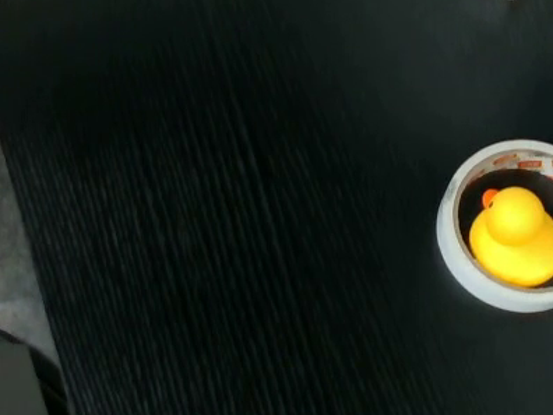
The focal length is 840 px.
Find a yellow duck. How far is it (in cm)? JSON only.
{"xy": [514, 239], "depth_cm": 43.6}
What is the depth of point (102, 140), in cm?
46.5
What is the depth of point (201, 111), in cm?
47.6
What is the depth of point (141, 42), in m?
0.484
